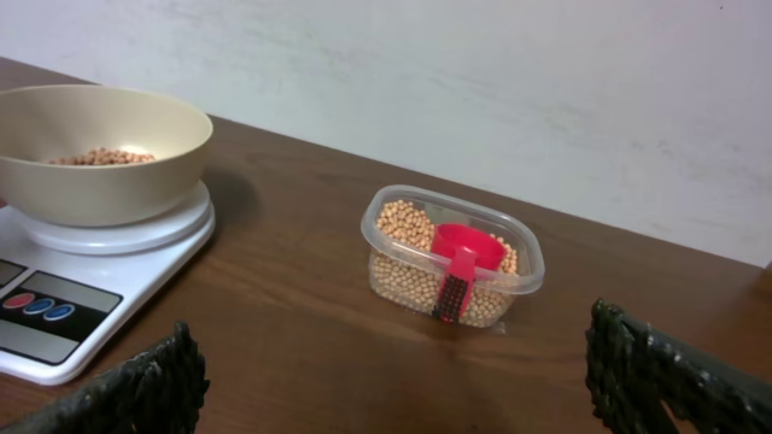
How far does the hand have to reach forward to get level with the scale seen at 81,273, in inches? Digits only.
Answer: 6.4
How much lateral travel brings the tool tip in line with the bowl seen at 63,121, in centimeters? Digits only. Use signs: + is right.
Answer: -29.1
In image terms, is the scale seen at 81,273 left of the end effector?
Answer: yep
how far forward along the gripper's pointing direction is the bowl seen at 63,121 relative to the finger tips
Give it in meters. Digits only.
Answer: 0.280
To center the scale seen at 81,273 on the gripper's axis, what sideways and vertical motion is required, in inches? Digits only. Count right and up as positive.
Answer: (-8.5, -3.2)
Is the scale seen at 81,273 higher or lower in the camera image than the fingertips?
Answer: higher
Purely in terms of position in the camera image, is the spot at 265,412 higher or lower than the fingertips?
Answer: lower
